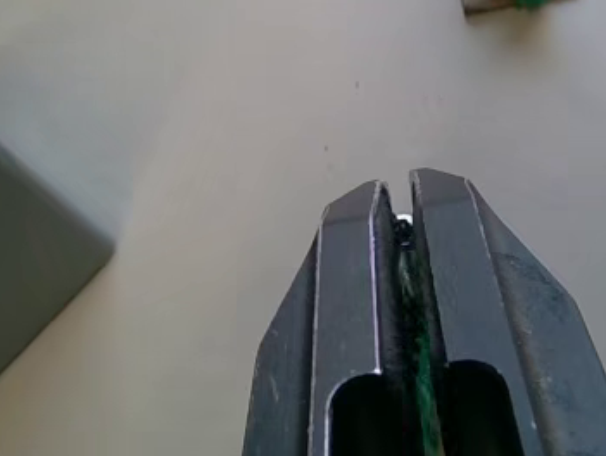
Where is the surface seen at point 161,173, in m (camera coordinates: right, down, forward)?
(-0.033, -0.013, 0.160)

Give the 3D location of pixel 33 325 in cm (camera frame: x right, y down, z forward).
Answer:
(-5.8, 2.1, 15.2)

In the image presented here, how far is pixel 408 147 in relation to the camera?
14.5cm

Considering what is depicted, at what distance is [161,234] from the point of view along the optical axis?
0.15 metres

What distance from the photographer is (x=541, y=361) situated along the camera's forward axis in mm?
62

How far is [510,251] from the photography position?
7.3 cm

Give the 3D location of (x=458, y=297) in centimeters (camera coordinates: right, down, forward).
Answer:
(1.6, 0.7, 6.8)

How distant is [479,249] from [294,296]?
2.1 centimetres

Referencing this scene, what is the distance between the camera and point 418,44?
157 mm

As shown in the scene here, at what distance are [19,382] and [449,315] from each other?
11.1 centimetres

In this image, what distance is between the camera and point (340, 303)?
0.235ft

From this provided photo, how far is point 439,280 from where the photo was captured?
0.07 metres

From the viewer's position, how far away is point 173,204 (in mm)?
156

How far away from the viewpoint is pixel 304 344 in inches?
2.74

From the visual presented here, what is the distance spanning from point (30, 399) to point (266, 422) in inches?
3.82

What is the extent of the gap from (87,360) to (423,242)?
0.308 feet
